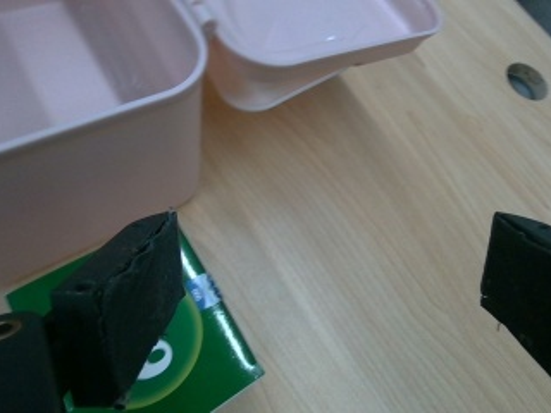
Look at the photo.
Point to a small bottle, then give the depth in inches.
no small bottle in this image
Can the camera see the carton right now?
yes
